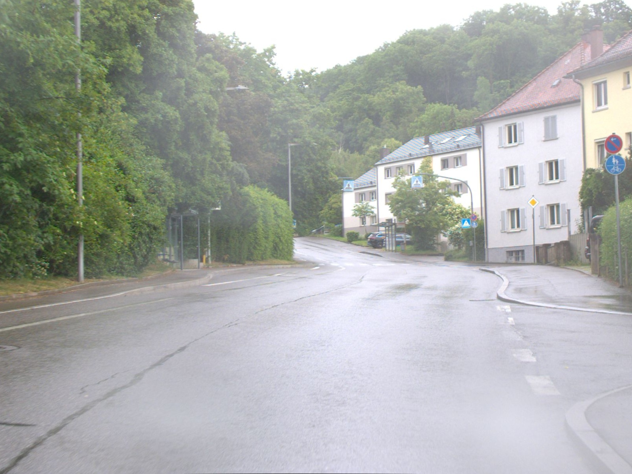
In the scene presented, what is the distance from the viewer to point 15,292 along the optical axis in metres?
26.6

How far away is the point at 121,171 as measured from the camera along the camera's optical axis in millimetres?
36212

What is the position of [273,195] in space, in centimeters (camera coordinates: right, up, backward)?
(-245, 234, -7699)

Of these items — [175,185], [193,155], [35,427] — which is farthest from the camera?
[193,155]

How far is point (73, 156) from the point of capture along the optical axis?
31001mm

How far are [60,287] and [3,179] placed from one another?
10.6 feet

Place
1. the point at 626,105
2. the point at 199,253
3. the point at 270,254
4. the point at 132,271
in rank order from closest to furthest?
the point at 132,271, the point at 199,253, the point at 626,105, the point at 270,254

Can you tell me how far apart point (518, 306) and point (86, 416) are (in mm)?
15627

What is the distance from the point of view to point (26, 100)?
28560 millimetres

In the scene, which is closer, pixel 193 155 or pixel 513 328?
pixel 513 328

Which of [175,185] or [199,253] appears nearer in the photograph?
[175,185]

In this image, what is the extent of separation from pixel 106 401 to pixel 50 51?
17337 millimetres

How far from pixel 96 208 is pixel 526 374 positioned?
19625 mm

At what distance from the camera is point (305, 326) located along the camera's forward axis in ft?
64.0

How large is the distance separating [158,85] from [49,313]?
2132cm

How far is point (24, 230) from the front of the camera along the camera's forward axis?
28.3 m

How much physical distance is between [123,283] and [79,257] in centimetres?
146

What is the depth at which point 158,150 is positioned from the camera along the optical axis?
4199cm

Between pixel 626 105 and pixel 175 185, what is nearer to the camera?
pixel 175 185

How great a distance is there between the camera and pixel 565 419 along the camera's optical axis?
33.9 ft

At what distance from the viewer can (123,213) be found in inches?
1312

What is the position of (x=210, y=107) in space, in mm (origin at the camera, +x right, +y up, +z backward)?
(-3340, 4061, -42717)

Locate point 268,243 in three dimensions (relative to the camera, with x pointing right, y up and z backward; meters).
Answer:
(-2.62, -0.37, -75.05)
